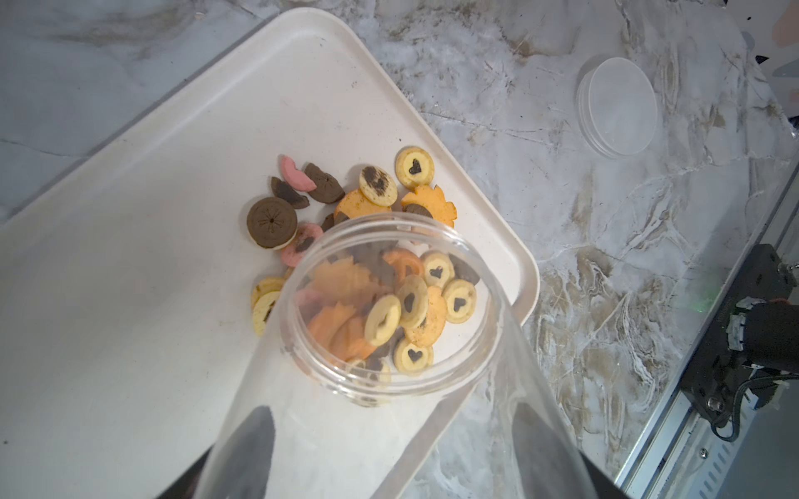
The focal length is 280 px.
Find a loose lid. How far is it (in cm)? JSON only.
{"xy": [619, 107], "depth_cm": 27.4}
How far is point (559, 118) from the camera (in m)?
0.25
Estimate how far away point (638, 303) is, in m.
0.28
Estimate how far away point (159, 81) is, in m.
0.17
